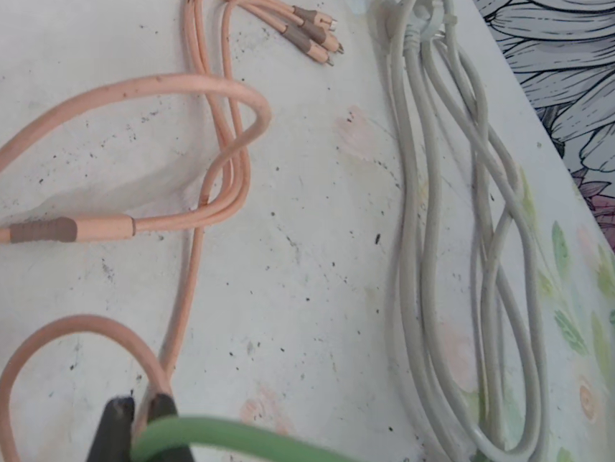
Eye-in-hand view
<question>Along the viewing direction, how far away is the spot at pixel 36,312, in m?</question>
<answer>0.142m.</answer>
<question>Say which is nearer to the lens: the spot at pixel 264,6 or the spot at pixel 72,77.</question>
<answer>The spot at pixel 72,77.</answer>
<question>depth of the spot at pixel 278,281
Measure in m.</question>
<answer>0.232m.</answer>
<question>Camera-to-spot at pixel 355,286 range, in m?</question>
<answer>0.275m.</answer>
<question>whats closer to the camera the spot at pixel 543,158 or the spot at pixel 385,381</question>
<answer>The spot at pixel 385,381.</answer>
<question>Estimate how far the spot at pixel 36,312 lies from the spot at pixel 264,6 in the physical scene. Measure in m.</question>
<answer>0.194m.</answer>
